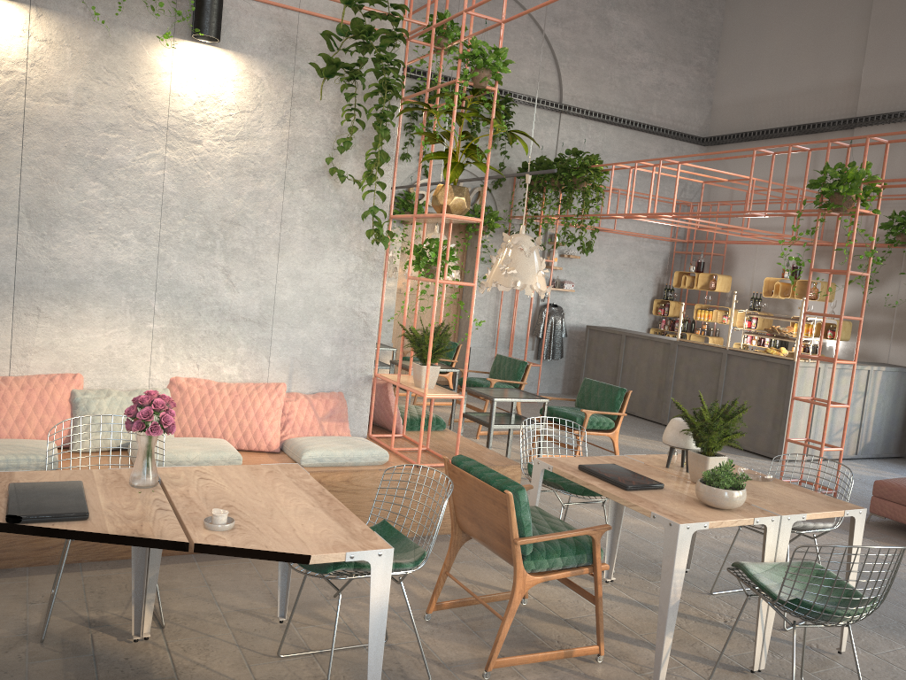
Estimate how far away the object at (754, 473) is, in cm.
472.5
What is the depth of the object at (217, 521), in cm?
295.3
